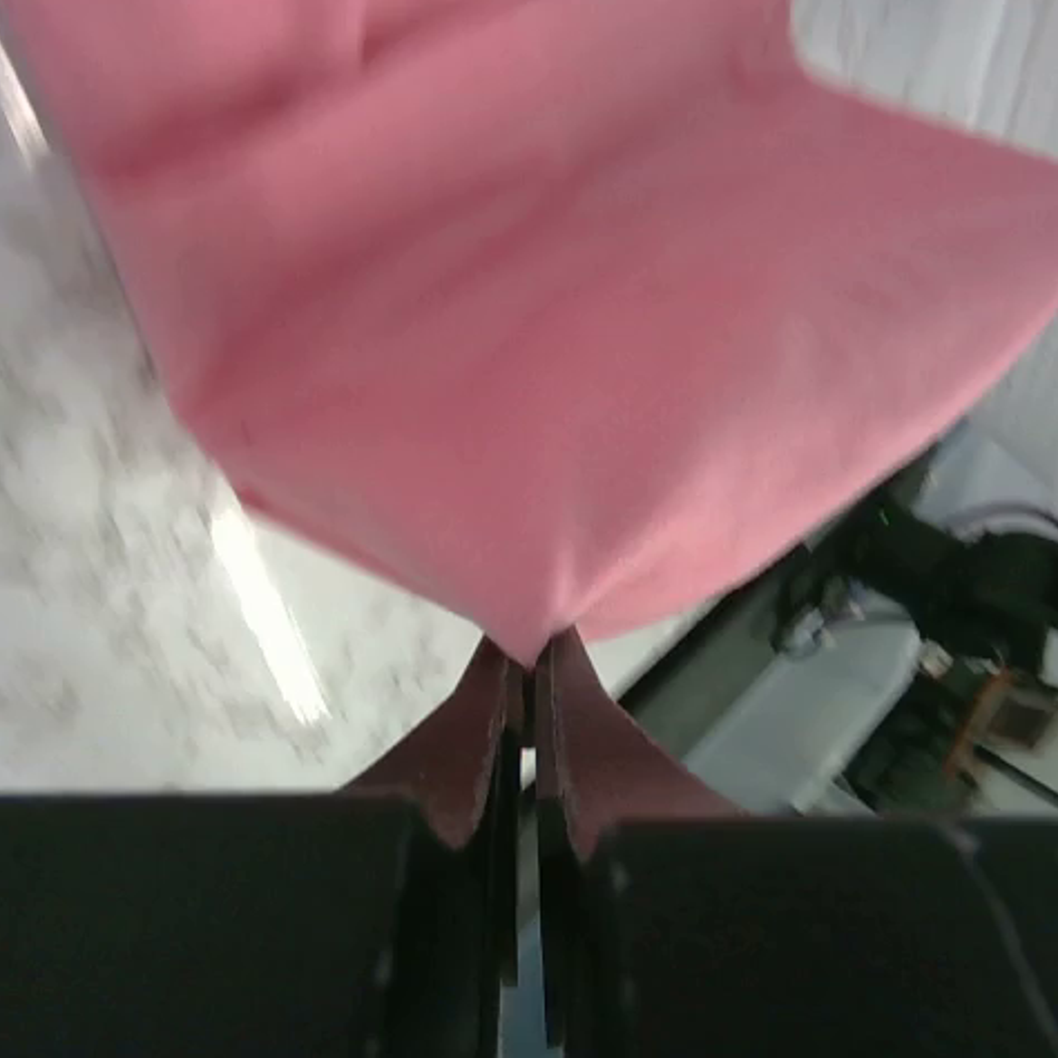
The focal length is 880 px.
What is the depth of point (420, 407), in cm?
17.0
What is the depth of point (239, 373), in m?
0.185
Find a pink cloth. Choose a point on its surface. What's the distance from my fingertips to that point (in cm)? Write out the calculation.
Where the fingertips would meet: at (529, 635), depth ≈ 14.9 cm
Pink cloth: at (534, 293), depth ≈ 19.3 cm
Ahead = object depth − fingertip depth = 19.3 − 14.9 = 4.4 cm
Right of the fingertips ≈ 0.1 cm
Down from the fingertips ≈ -7.0 cm
Distance = √(ahead² + right² + down²) = √(4.4² + 0.1² + (-7.0)²) = 8.3 cm
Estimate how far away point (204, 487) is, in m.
0.206
